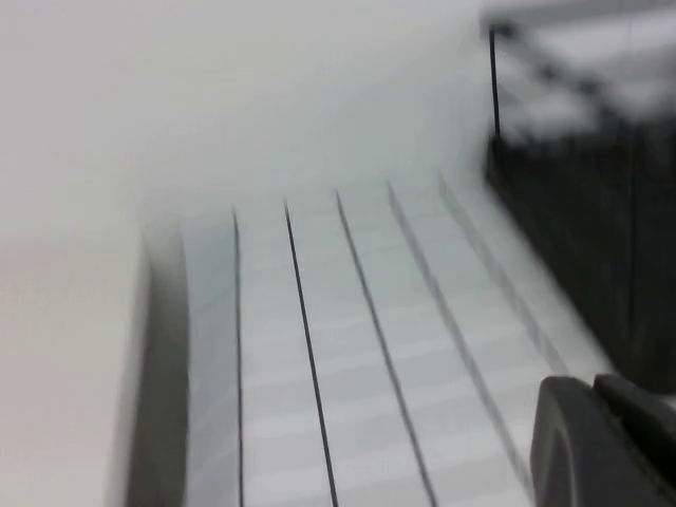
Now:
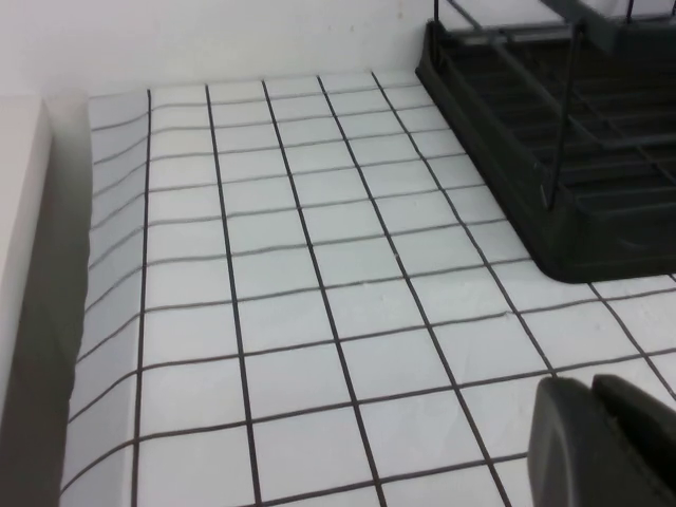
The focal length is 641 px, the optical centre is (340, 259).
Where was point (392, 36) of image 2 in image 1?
[457, 137]
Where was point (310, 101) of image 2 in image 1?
[381, 206]
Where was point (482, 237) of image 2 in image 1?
[562, 345]
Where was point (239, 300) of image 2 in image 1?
[325, 422]
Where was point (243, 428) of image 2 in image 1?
out of view
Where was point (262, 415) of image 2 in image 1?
out of view
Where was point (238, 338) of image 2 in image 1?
[326, 463]
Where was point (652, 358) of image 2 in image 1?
out of view
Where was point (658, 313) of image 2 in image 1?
out of view
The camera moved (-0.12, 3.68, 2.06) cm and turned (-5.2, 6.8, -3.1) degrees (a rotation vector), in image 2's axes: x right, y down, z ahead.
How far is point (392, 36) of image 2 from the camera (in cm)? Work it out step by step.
In image 1: (457, 137)
Lens distortion: small
Corrected for the turn = (457, 137) rotated by (5.2, -6.8, 3.1) degrees = (389, 82)
Disparity in y = 82 - 36 = 46 px
Pixels from centre = 82 - 259 = -177 px
Depth = (focal length * move down - pixels from centre * move ahead) / disparity = (641 * 3.68 - (-177) * 2.06) / 46 = (2358.88 - (-364.62)) / 46 = 2723.5 / 46 = 59.2 cm
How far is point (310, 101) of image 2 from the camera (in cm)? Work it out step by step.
In image 1: (381, 206)
Lens distortion: small
Corrected for the turn = (381, 206) rotated by (5.2, -6.8, 3.1) degrees = (309, 147)
Disparity in y = 147 - 101 = 46 px
Pixels from centre = 147 - 259 = -112 px
Depth = (focal length * move down - pixels from centre * move ahead) / disparity = (641 * 3.68 - (-112) * 2.06) / 46 = (2358.88 - (-230.72)) / 46 = 2589.6 / 46 = 56.3 cm
